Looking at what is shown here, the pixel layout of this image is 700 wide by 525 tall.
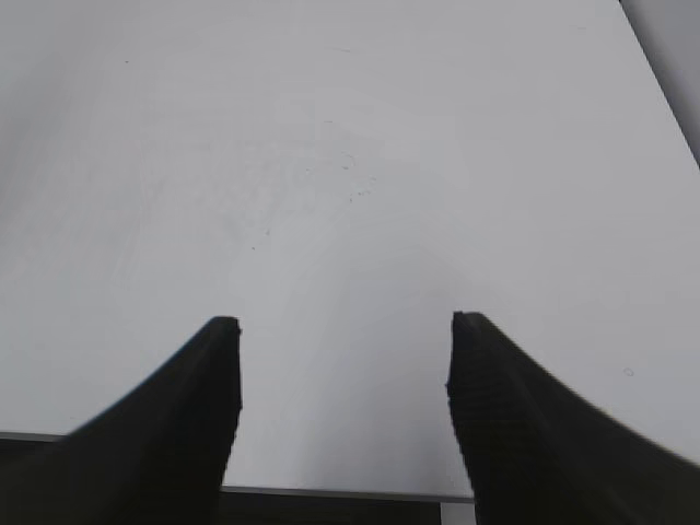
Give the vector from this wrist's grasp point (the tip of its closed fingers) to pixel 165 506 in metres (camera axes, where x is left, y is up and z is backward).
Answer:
(0.024, -0.011, 0.047)

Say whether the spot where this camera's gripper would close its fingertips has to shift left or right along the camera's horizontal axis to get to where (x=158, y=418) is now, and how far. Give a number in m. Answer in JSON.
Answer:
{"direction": "left", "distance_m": 0.027}

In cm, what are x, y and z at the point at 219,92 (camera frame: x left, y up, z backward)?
(13.2, 15.0, -53.6)

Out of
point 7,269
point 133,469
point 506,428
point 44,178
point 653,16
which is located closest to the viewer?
point 133,469

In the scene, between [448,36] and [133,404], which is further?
[448,36]

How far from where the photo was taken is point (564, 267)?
418 millimetres

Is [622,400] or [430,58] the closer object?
[622,400]

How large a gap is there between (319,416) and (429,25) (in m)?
0.46

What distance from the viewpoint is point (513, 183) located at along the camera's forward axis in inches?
18.49

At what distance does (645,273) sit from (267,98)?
0.37 m

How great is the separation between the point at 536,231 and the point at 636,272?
0.08 m

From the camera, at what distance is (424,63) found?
22.43 inches

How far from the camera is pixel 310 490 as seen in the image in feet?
1.05

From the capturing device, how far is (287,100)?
0.53m

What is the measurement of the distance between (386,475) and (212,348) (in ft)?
0.85

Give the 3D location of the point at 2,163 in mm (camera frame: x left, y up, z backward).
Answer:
(305, 69, -472)

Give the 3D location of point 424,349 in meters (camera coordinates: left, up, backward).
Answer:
(-0.050, -0.074, -0.374)

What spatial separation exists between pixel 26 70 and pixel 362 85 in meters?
0.34

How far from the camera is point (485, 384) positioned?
0.10m

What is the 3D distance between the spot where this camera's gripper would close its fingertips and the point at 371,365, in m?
0.25

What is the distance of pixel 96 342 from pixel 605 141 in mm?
462

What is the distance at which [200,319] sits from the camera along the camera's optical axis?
0.39 m

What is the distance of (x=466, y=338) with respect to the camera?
0.348 ft

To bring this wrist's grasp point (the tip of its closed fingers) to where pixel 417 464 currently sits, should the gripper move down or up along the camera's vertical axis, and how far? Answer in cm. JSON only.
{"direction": "down", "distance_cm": 11.0}

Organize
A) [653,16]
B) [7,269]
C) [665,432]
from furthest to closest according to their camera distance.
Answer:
[653,16] > [7,269] > [665,432]

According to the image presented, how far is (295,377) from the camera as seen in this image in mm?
360

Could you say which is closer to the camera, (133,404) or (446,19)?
(133,404)
